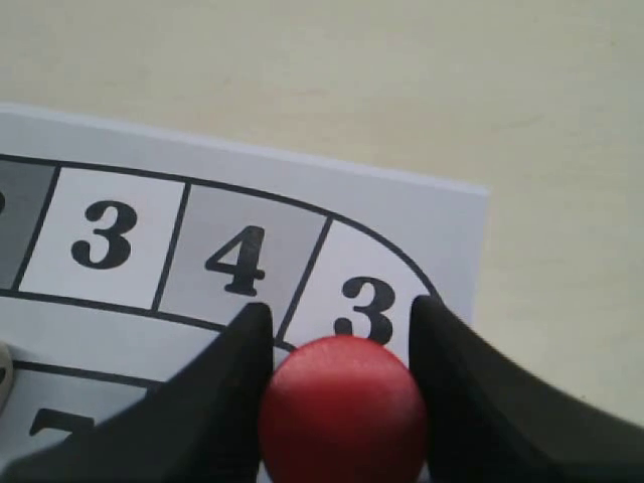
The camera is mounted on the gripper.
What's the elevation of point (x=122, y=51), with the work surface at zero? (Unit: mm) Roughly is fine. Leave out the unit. 0
